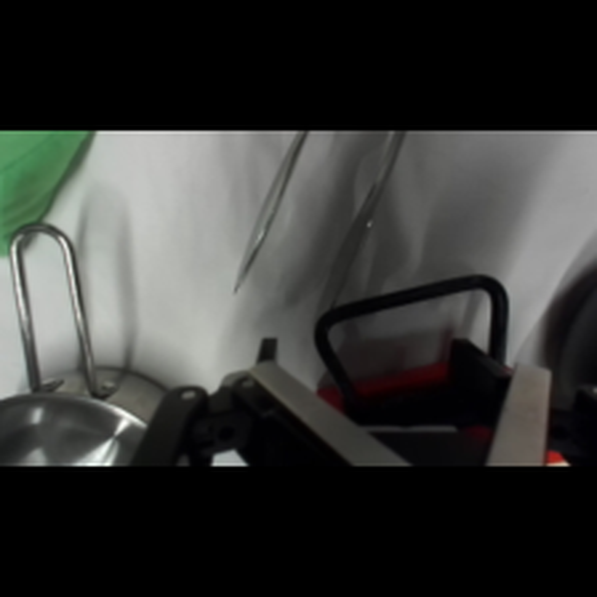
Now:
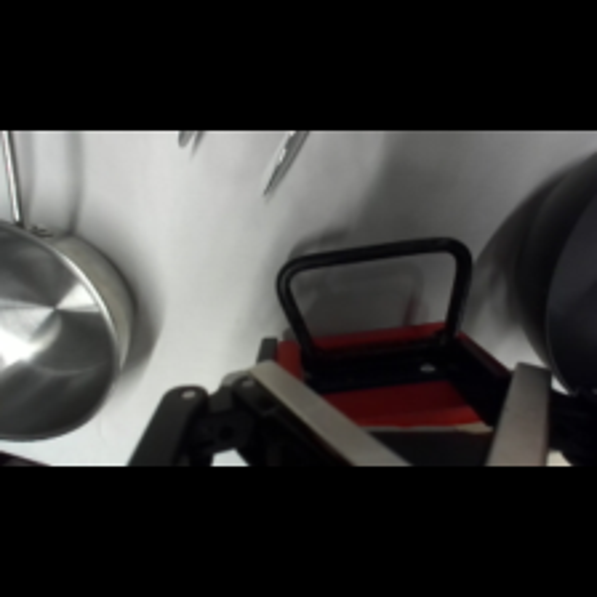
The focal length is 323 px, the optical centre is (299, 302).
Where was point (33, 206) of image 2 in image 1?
[92, 352]
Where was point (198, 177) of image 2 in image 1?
[245, 308]
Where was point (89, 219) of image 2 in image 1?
[143, 356]
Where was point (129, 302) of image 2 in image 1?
hidden
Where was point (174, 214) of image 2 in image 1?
[224, 342]
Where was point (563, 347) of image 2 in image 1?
out of view
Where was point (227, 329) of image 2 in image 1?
hidden
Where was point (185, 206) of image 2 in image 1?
[233, 335]
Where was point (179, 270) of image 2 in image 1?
hidden
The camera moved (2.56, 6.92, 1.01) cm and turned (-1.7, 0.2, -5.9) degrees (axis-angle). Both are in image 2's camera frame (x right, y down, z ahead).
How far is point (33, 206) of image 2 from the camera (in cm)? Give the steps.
Same point in image 1: (92, 352)
Lens distortion: small
Corrected for the turn = (92, 352) rotated by (1.7, -0.2, 5.9) degrees = (88, 321)
Parallax in y = 321 - 206 = 115 px
Pixels from centre = 321 - 302 = 19 px
Depth = (focal length · move down - pixels from centre · move ahead) / parallax = (323 · 6.92 - 19 · 1.01) / 115 = (2235.16 - 19.19) / 115 = 2215.97 / 115 = 19.3 cm
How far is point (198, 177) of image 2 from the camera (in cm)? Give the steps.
Same point in image 1: (245, 308)
Lens distortion: small
Corrected for the turn = (245, 308) rotated by (1.7, -0.2, 5.9) degrees = (244, 293)
Parallax in y = 293 - 177 = 116 px
Pixels from centre = 293 - 302 = -9 px
Depth = (focal length · move down - pixels from centre · move ahead) / parallax = (323 · 6.92 - (-9) · 1.01) / 116 = (2235.16 - (-9.09)) / 116 = 2244.25 / 116 = 19.3 cm
